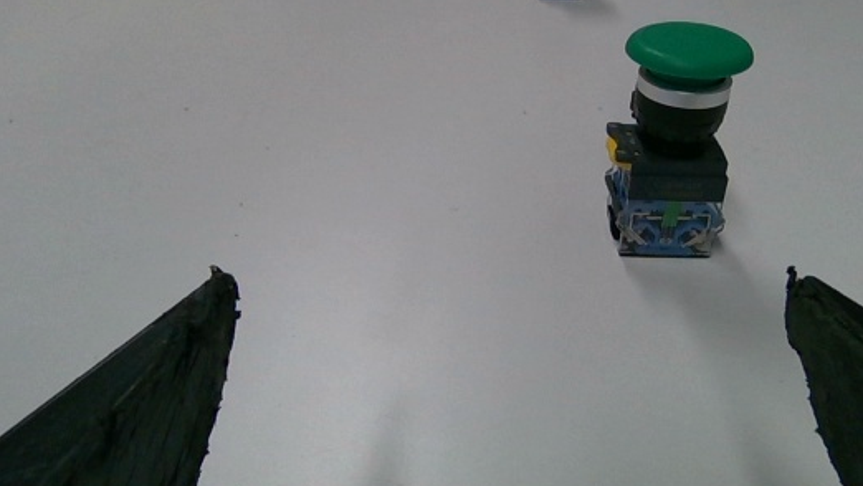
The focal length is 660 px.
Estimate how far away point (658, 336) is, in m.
0.21
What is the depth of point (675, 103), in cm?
20.5
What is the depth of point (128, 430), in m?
0.07
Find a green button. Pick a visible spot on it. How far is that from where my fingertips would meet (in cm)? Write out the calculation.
Where the fingertips would meet: at (499, 294), depth ≈ 10.0 cm
Green button: at (686, 55), depth ≈ 19.9 cm
Ahead = object depth - fingertip depth = 19.9 - 10.0 = 9.9 cm
Right of the fingertips ≈ 6.5 cm
Down from the fingertips ≈ -5.0 cm
Distance = sqrt(ahead^2 + right^2 + down^2) = sqrt(9.9^2 + 6.5^2 + (-5.0)^2) = 12.9 cm
